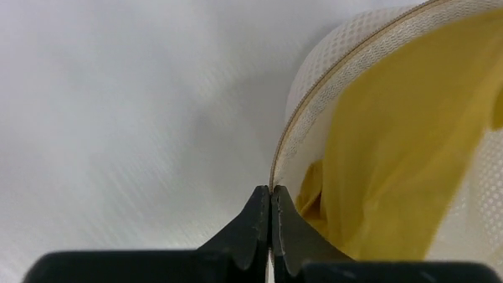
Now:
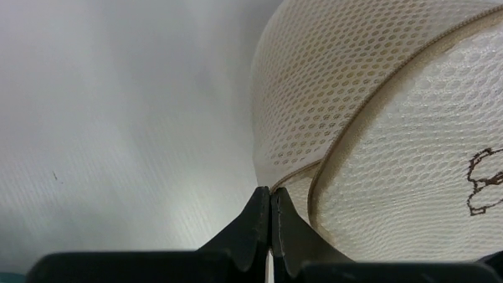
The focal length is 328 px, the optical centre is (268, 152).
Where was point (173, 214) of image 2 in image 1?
out of view
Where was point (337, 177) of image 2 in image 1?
moved
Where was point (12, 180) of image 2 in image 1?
out of view
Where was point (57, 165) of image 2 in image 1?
out of view
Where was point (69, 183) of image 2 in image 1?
out of view
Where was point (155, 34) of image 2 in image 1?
out of view
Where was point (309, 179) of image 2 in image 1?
moved
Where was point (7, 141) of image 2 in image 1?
out of view
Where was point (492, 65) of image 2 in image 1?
out of view
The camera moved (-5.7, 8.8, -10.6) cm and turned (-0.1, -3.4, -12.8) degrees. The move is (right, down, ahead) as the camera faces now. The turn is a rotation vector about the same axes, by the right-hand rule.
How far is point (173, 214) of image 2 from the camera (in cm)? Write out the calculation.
Same point in image 1: out of view, so can't triangulate
Estimated depth: about 29.3 cm
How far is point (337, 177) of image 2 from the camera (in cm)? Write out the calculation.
Same point in image 1: it moved, so can't triangulate
Estimated depth: about 12.1 cm
